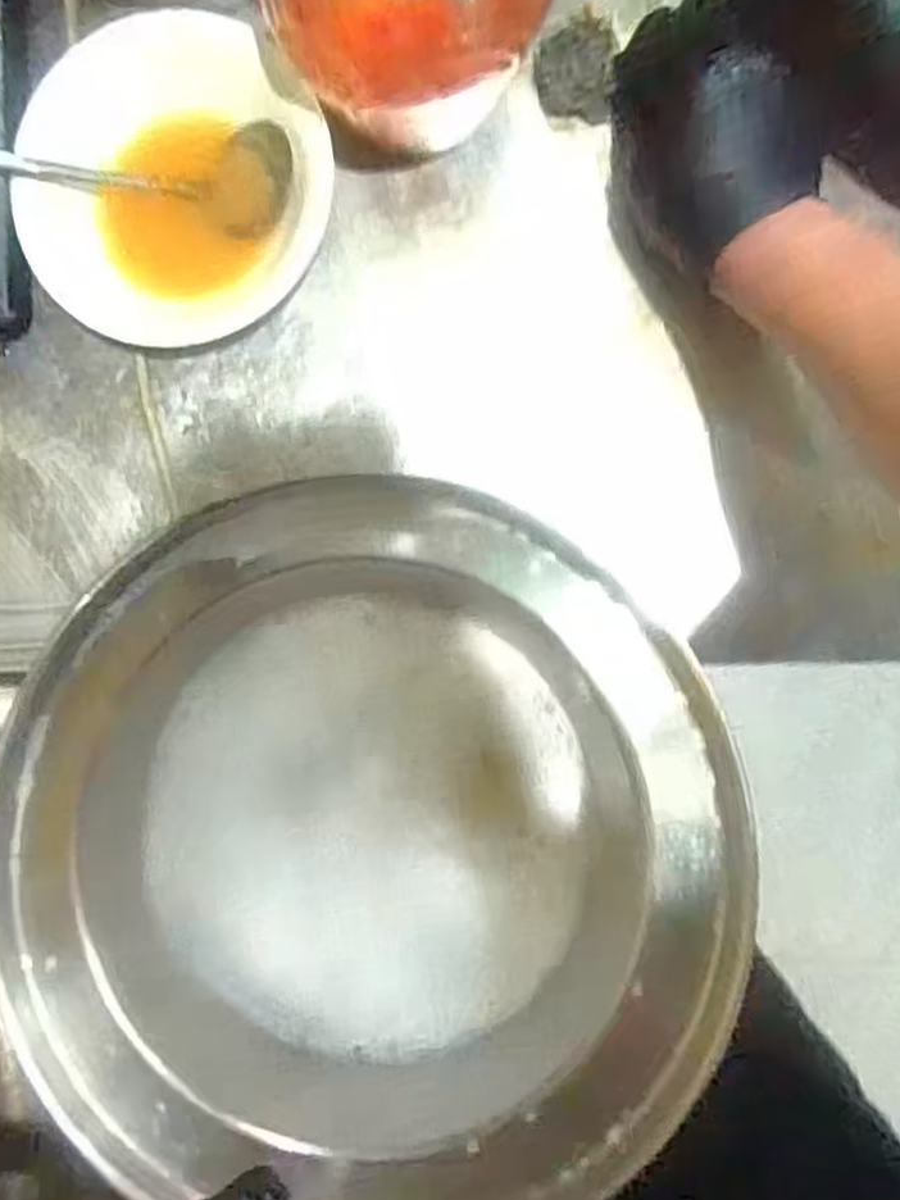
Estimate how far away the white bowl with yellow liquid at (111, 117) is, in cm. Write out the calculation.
Endpoints: (170, 8), (170, 351)
True size ≈ 18.8 cm
Apparent size = 351 − 8 = 343 px
Focal length ≈ 900 px
Distance from the camera = focal length × true size ÷ apparent size = 900 × 18.8 ÷ 343 = 49.3 cm
